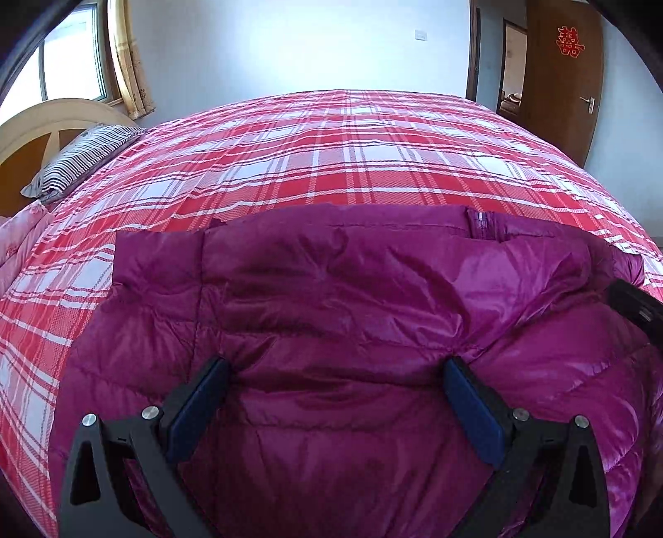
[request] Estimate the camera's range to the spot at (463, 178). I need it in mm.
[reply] 247 mm
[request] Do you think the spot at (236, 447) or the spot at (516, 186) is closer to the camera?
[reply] The spot at (236, 447)
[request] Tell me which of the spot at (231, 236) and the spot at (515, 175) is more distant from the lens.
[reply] The spot at (515, 175)
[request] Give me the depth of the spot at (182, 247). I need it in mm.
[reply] 119 mm
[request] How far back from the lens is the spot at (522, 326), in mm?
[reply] 101 mm
